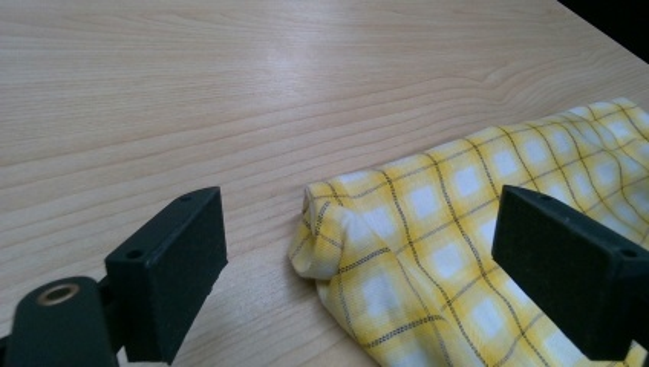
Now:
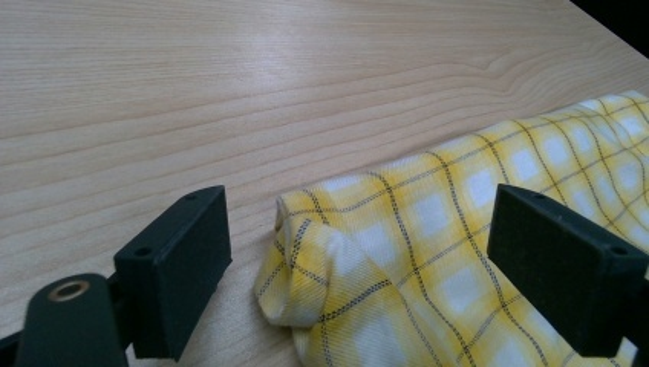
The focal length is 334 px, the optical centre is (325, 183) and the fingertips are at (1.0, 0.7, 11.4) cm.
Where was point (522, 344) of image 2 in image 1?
[497, 303]
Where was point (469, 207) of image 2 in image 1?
[455, 196]
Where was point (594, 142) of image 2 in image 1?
[573, 145]
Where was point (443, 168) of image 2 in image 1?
[434, 166]
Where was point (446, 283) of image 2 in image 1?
[435, 254]
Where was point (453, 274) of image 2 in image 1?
[442, 248]
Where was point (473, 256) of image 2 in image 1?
[458, 234]
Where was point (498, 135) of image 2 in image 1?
[482, 139]
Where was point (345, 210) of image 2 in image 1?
[355, 197]
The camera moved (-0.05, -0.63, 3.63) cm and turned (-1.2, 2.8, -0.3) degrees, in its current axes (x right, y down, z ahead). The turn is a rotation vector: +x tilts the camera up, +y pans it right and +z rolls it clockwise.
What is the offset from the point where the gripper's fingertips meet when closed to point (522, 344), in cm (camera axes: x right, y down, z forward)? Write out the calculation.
Match in image 1: (497, 303)
Lens distortion: small
Without the rotation = (497, 303) rotated by (1.2, -2.8, 0.3) degrees = (475, 293)
Shift in y = 293 - 344 = -51 px
Pixels from centre = 293 - 183 = 110 px
Depth = (focal length × move down - pixels from centre × move ahead) / shift = (334 × (-0.63) - 110 × 3.63) / (-51) = (-210.42 - 399.3) / (-51) = -609.72 / (-51) = 12.0 cm
Right of the camera = (x - centre x) × depth / focal length = (522 - 325) × 12.0 / 334 = 7.1 cm
Down from the camera = (y - centre y) × depth / focal length = (344 - 183) × 12.0 / 334 = 5.8 cm
From the fingertips = (right, down, depth) - fingertips = (7.1, 5.8, 12.0) - (1.0, 0.7, 11.4) = (6.1, 5.1, 0.6) cm
Between the fingers? no
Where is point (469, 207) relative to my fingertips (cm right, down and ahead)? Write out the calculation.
Match in image 1: (455, 196)
Lens distortion: small
Without the rotation = (455, 196) rotated by (1.2, -2.8, 0.3) degrees = (436, 189)
Shift in x = 436 - 469 = -33 px
Pixels from centre = 436 - 325 = 111 px
Depth = (focal length × move right - pixels from centre × move ahead) / shift = (334 × (-0.05) - 111 × 3.63) / (-33) = (-16.7 - 402.93) / (-33) = -419.63 / (-33) = 12.7 cm
Right of the camera = (x - centre x) × depth / focal length = (469 - 325) × 12.7 / 334 = 5.5 cm
Down from the camera = (y - centre y) × depth / focal length = (207 - 183) × 12.7 / 334 = 0.9 cm
From the fingertips = (right, down, depth) - fingertips = (5.5, 0.9, 12.7) - (1.0, 0.7, 11.4) = (4.5, 0.2, 1.3) cm
Between the fingers? maybe
